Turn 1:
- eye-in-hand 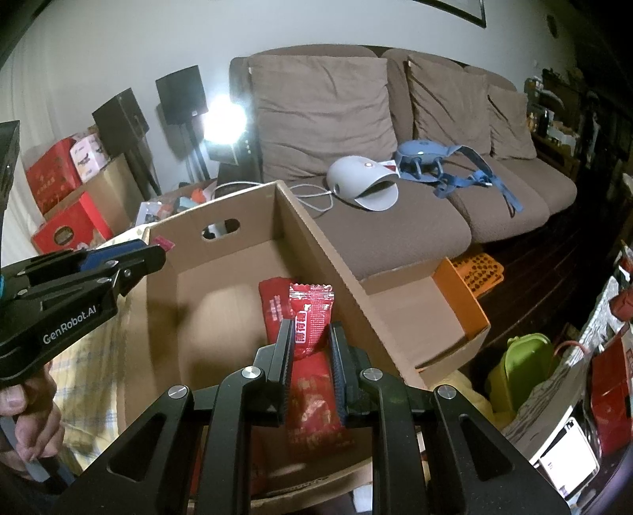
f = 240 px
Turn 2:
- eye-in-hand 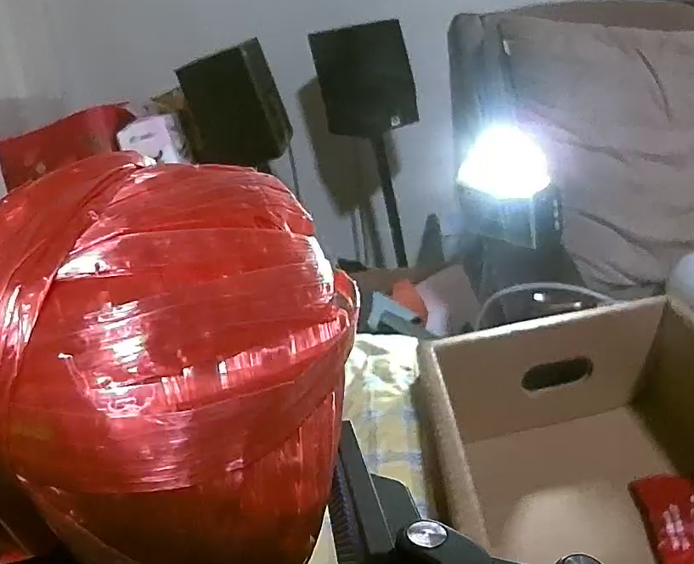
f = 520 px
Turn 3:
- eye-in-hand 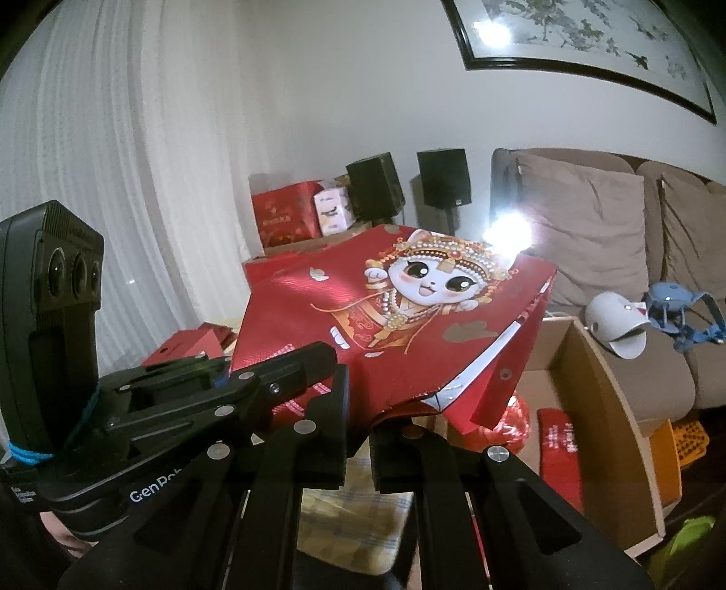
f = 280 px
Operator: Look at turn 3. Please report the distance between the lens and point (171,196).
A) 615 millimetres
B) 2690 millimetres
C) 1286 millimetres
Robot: A
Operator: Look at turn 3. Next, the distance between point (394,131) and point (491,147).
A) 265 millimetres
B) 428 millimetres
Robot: B
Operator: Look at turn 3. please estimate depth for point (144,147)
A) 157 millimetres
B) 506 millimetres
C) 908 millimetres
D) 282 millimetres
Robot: B
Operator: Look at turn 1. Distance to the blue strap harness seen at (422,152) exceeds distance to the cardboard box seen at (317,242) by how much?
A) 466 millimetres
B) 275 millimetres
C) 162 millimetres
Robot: A
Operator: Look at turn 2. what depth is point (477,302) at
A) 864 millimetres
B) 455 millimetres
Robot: A
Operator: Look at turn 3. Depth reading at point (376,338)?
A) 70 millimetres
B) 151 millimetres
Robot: B
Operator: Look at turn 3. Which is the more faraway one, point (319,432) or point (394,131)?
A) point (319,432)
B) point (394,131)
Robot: B
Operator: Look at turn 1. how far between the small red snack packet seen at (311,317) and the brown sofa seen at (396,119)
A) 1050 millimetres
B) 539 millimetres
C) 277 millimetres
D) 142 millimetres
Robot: A
